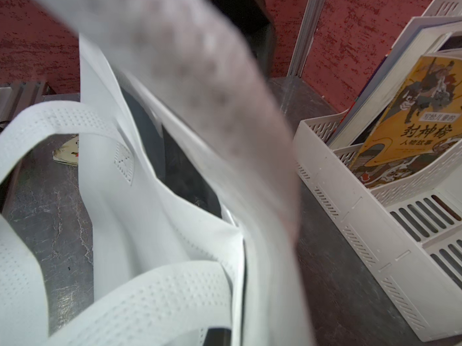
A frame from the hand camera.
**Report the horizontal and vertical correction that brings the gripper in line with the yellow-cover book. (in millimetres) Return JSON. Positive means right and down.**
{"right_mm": 263, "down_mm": -60}

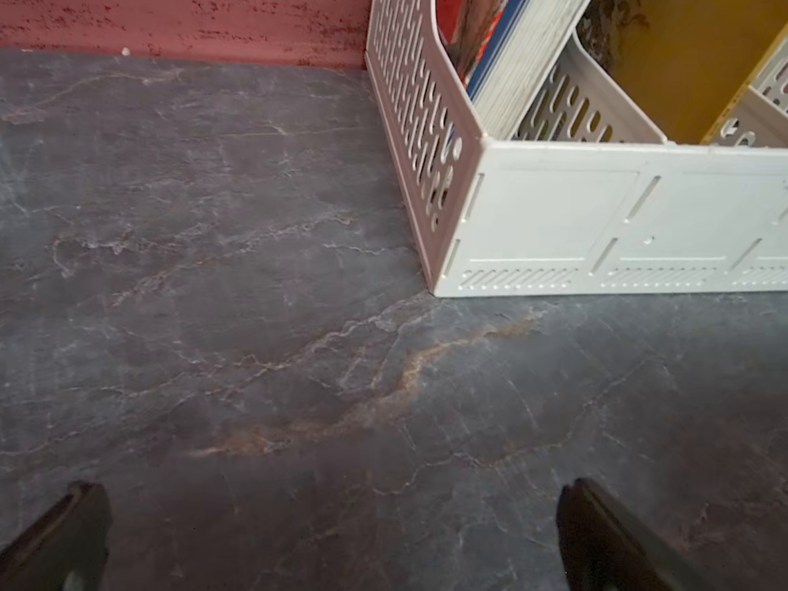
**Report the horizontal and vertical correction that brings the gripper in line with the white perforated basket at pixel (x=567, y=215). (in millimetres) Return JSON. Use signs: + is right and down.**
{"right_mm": 105, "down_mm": -2}

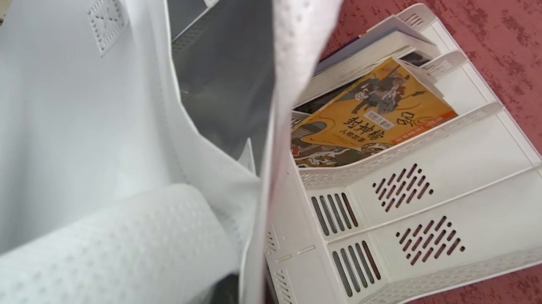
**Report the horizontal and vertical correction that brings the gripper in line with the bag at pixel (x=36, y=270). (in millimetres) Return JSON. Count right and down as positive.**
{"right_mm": -42, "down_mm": -31}

